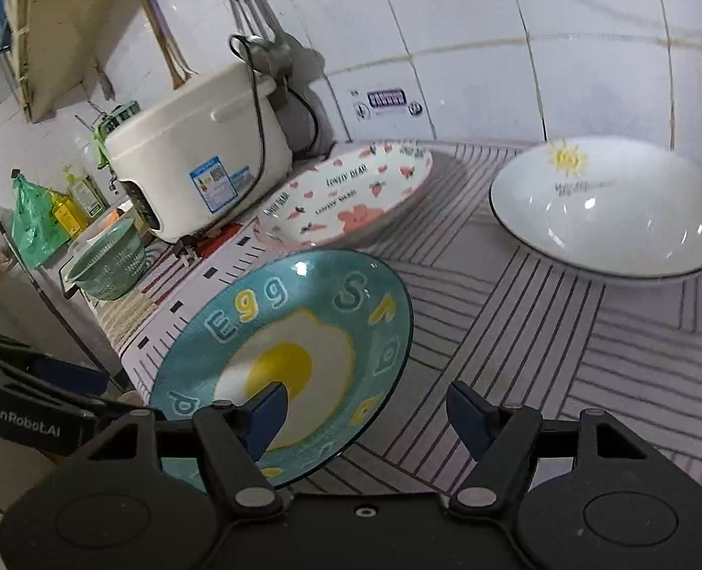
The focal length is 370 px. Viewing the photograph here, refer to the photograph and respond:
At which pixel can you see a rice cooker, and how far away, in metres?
(200, 177), 0.440 metres

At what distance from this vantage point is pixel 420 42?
14.14 inches

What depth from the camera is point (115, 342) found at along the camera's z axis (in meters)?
0.399

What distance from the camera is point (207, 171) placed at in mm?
442

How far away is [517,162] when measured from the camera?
285 mm

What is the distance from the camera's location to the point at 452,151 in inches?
15.44

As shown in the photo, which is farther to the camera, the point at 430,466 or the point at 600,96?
the point at 600,96

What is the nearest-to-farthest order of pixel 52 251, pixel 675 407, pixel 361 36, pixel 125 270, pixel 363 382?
pixel 675 407 → pixel 363 382 → pixel 361 36 → pixel 125 270 → pixel 52 251

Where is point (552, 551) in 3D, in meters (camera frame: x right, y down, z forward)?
(0.028, 0.037, 0.037)

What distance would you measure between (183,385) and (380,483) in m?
0.168

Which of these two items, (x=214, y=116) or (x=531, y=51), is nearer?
(x=531, y=51)

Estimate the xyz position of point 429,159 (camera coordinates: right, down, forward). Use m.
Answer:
(0.071, -0.117, 0.329)

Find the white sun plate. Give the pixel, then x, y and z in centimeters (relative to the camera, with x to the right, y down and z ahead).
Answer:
[618, 206], at (19.9, -6.2, 22.6)

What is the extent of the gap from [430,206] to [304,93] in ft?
1.100

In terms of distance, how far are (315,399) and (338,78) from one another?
43.7cm

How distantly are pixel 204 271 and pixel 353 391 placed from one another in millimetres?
280

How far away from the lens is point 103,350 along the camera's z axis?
1.486 m

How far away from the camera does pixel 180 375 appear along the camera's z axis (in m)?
0.255

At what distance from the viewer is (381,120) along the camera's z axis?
47.9 cm
